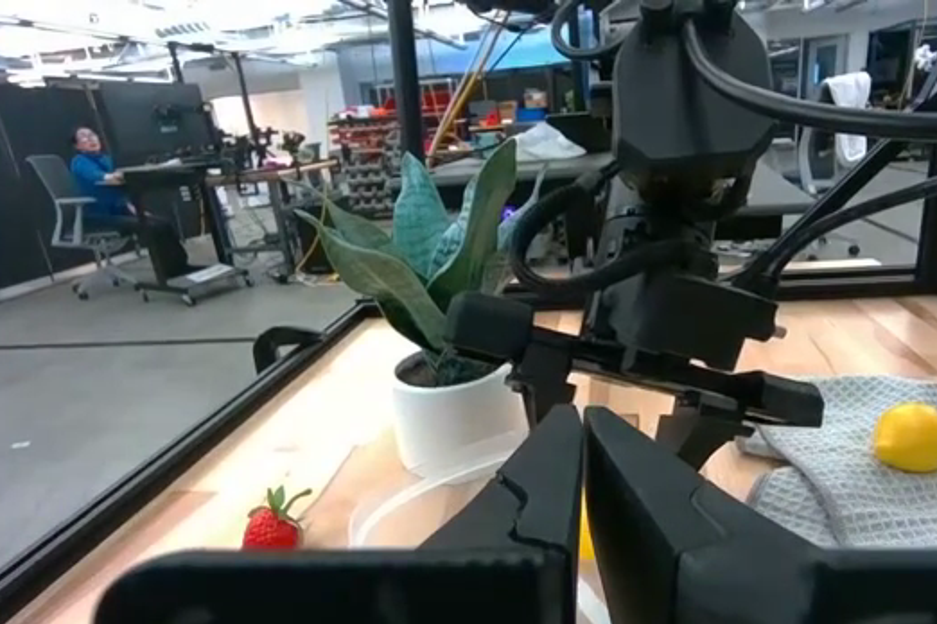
(1) Would nudging the camera leftward bring the lemon at (914,436) closer to the middle of the view? Format: JSON
Solution: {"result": "no"}
(2) A curtain drawn sideways across the camera's view hides the potted plant at (428,271) sooner than the lemon at (914,436). Was it drawn from the left or right? Format: JSON
Solution: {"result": "left"}
